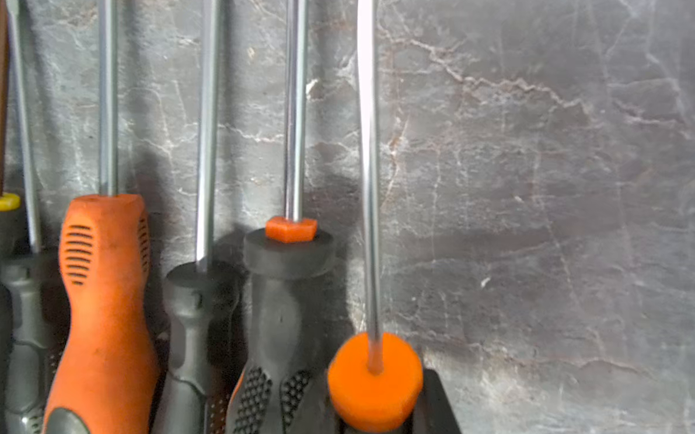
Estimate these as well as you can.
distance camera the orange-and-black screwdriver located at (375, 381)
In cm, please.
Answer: around 8.3cm
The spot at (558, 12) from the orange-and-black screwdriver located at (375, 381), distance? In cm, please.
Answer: around 9.3cm
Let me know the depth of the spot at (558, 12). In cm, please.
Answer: around 9.3cm
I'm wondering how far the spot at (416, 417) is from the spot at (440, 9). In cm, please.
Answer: around 9.2cm
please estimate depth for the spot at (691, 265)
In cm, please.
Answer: around 9.8cm
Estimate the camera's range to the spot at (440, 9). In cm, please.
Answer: around 9.9cm
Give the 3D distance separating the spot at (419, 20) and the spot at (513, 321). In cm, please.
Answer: around 8.3cm
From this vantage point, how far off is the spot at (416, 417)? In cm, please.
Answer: around 8.5cm
